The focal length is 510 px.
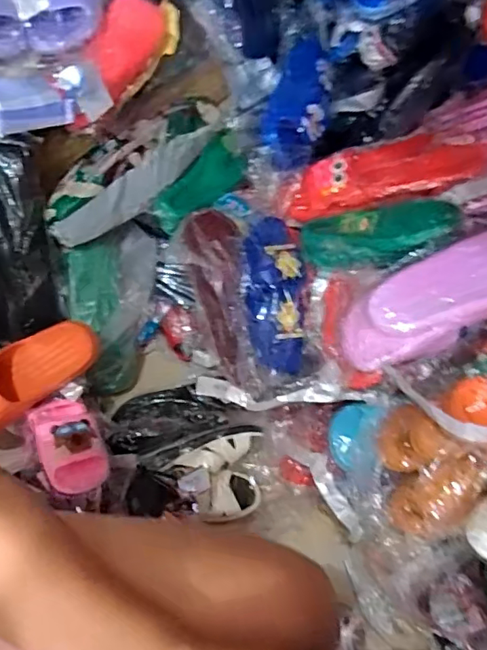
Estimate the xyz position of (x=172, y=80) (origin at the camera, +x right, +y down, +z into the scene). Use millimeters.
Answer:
(-119, -377, 870)

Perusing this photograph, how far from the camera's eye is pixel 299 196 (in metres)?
0.86

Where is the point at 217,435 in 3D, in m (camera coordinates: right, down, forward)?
(-0.043, 0.176, 0.775)

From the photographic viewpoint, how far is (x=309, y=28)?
948 mm

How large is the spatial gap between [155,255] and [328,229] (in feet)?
0.91

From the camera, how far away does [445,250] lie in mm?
714

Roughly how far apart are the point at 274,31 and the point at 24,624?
0.96 metres

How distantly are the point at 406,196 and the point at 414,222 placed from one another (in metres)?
0.07

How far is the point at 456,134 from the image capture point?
32.87 inches

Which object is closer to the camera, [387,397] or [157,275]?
[387,397]

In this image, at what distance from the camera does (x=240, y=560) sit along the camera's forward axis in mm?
328

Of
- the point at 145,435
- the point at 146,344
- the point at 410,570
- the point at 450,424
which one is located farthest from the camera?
the point at 146,344

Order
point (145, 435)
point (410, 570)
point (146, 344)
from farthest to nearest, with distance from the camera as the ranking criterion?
point (146, 344) → point (145, 435) → point (410, 570)

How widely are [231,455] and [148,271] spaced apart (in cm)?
33.2

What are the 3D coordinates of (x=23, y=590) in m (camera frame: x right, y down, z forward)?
(-0.130, 0.157, 0.275)

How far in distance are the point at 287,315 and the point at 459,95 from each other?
0.44m

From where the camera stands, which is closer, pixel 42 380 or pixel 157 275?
pixel 42 380

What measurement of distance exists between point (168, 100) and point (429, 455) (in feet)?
2.20

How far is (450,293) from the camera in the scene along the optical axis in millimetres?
692

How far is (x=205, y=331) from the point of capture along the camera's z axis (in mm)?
880

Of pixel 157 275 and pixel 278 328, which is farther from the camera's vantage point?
pixel 157 275

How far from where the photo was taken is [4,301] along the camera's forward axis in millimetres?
759

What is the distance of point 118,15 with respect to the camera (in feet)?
2.62
